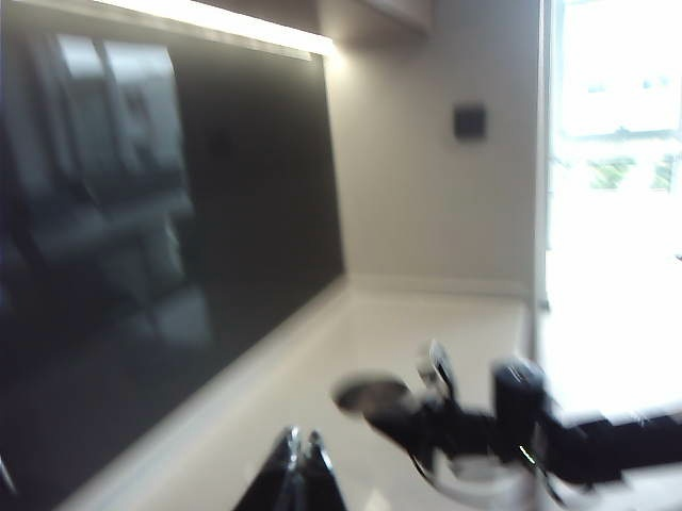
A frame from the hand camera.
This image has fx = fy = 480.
Distance of point [290, 356] from the lens? Tell me briefly. -> The camera is separated from point [290, 356] by 1280 millimetres.
Who's closer to the camera, point [52, 251] or point [122, 269]? Tell me briefly. -> Of point [122, 269] and point [52, 251], the one nearer the lens is point [52, 251].
Would you say point [14, 380] lies more than 400 millimetres from where the camera is? Yes or no? -> yes
